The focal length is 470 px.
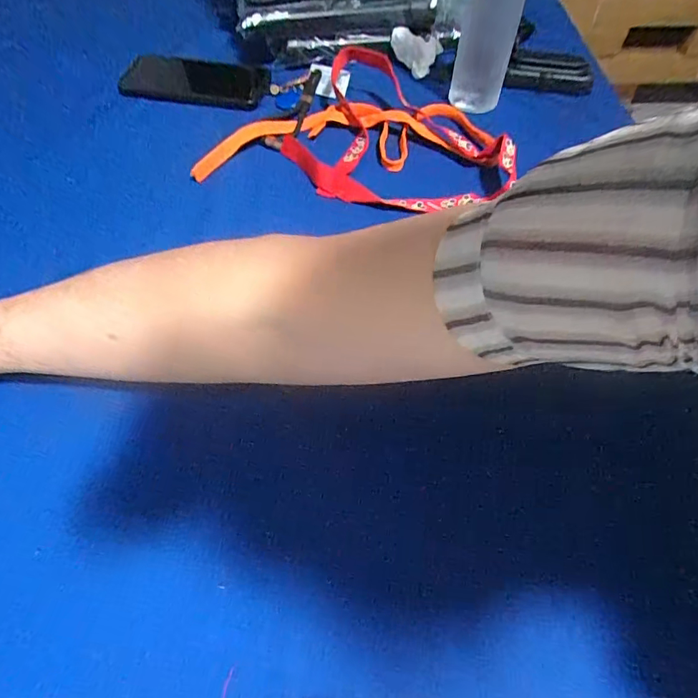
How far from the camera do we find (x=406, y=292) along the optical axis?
0.225 m

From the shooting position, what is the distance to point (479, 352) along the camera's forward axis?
22.9 centimetres

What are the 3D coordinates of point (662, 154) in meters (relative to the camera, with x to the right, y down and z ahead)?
(0.113, -0.070, 0.173)

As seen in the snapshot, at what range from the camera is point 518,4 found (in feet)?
1.986

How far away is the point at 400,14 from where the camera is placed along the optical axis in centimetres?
59.8

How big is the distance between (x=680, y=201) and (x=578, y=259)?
1.39 inches

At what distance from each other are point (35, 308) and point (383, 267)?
20.7 cm

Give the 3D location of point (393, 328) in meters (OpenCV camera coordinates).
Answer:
(0.023, -0.010, 0.236)

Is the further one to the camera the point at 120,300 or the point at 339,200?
the point at 339,200

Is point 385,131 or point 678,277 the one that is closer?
point 678,277

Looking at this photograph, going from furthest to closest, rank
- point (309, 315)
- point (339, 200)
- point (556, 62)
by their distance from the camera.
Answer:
point (556, 62)
point (339, 200)
point (309, 315)

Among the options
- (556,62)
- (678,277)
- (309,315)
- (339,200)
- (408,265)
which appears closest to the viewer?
(678,277)

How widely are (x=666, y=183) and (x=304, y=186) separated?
0.354m

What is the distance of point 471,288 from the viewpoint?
207 millimetres

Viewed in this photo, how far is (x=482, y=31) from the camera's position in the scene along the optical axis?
62.9 cm

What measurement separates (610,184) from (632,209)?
0.012 m

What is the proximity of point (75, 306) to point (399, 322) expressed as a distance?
7.30 inches

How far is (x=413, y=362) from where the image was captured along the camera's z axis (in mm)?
245

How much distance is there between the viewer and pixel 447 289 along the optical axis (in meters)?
0.213

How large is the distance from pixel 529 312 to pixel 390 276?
0.214 ft

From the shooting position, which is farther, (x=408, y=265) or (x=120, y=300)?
(x=120, y=300)

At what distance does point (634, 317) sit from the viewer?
186 millimetres

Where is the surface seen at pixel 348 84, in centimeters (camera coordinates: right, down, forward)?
(0.0, -31.3, 57.3)
